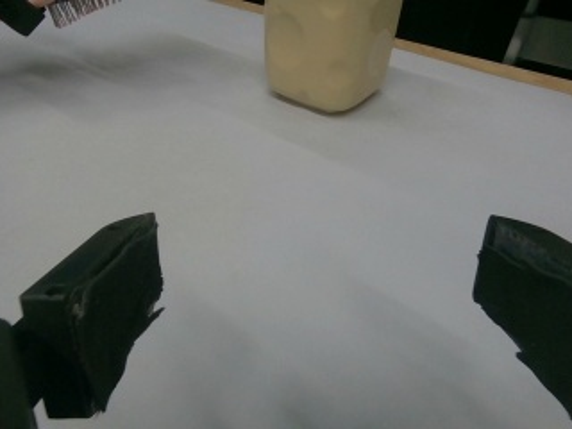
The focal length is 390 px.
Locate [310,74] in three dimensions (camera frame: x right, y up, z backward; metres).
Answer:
(0.018, 0.102, -0.284)

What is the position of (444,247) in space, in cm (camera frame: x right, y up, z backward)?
(8.2, -1.7, -20.2)

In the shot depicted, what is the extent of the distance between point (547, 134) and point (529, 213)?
10.4 cm

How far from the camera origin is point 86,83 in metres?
0.34

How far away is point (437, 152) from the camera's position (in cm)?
26.8

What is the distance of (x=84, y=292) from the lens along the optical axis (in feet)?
0.21

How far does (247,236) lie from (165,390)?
0.09 meters

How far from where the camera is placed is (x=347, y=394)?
144 millimetres

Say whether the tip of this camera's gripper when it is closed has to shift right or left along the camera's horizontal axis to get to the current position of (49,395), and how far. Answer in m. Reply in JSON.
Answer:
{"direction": "left", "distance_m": 0.047}

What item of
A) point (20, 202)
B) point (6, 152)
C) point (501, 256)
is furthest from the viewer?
point (6, 152)

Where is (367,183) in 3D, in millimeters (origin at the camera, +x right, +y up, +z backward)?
(50, 19, -241)

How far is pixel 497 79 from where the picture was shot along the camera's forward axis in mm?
368

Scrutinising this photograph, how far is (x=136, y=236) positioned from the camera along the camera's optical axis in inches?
3.19

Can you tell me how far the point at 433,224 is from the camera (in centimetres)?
21.5

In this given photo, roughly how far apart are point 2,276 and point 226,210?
0.11m

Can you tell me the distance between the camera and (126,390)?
14.3 cm

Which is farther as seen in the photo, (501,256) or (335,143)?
(335,143)

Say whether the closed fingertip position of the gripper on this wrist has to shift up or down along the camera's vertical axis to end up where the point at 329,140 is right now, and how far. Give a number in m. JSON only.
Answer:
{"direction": "up", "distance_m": 0.059}

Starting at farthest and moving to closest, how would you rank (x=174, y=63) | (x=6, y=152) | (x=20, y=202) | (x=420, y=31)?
(x=420, y=31) → (x=174, y=63) → (x=6, y=152) → (x=20, y=202)

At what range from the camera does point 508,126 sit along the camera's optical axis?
29.8 centimetres

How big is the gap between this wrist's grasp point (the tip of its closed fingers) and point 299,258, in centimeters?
8.2

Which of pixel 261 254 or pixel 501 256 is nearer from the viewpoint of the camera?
pixel 501 256

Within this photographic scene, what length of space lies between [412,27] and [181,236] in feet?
6.29

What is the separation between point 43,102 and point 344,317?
0.958 feet

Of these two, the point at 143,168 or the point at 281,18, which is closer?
the point at 143,168

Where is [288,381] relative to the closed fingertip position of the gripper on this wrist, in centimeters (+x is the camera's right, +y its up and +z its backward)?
(-0.6, -5.7, -3.5)
